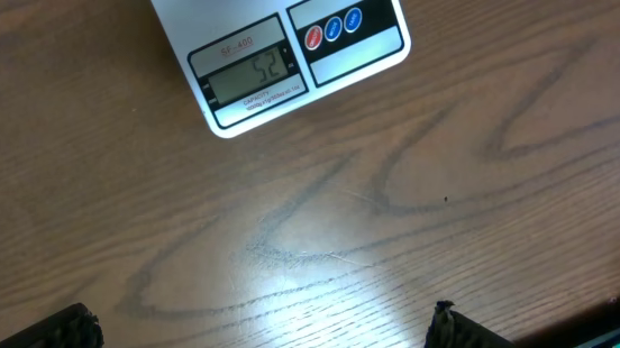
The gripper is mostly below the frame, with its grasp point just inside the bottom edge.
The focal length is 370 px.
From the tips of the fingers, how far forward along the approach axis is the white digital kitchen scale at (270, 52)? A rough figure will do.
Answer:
~20 centimeters
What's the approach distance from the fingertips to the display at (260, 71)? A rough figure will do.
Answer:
~19 centimeters
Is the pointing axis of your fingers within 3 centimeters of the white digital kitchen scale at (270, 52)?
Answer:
No
